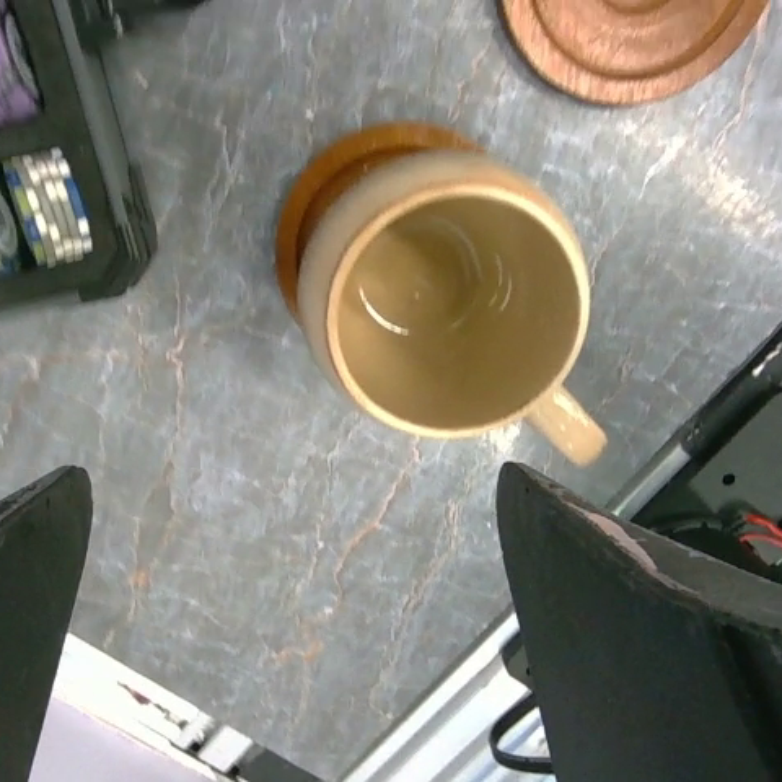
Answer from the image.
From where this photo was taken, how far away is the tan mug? ~30.9 centimeters
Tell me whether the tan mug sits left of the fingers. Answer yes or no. no
